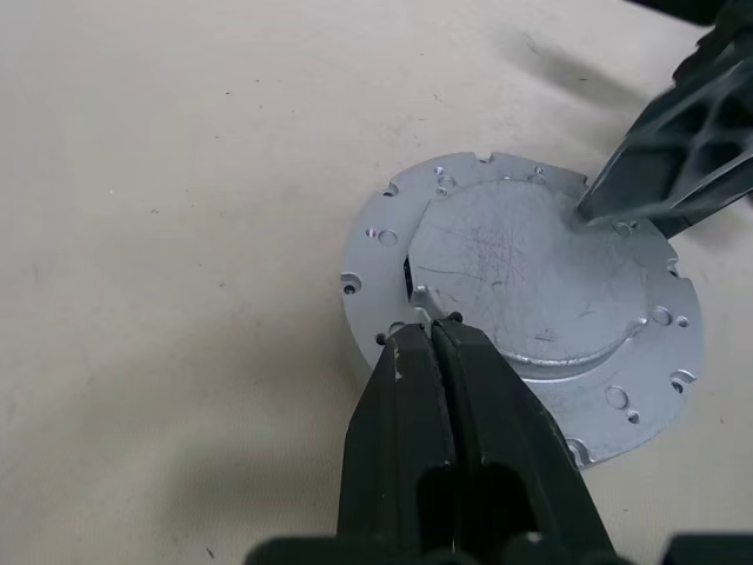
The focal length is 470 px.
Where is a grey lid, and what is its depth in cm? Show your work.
Location: (531, 284)
Endpoints: (357, 215), (696, 376)
Span in pixels = √((696 − 357)² + (376 − 215)²) = 375 px
True span ≈ 9.0 cm
Distance from the camera = focal length × true span / span in pixels = 470 × 9.0 / 375 = 11.3 cm
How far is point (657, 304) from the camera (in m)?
0.115
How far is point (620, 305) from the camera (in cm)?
11.1
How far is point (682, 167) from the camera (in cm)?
11.6
